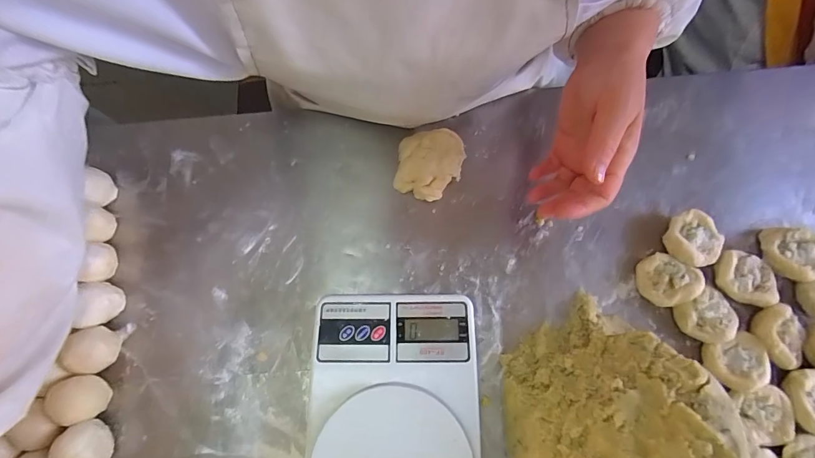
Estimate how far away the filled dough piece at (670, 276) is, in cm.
36.4
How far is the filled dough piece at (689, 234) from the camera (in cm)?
37.1
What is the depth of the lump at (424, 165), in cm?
40.1
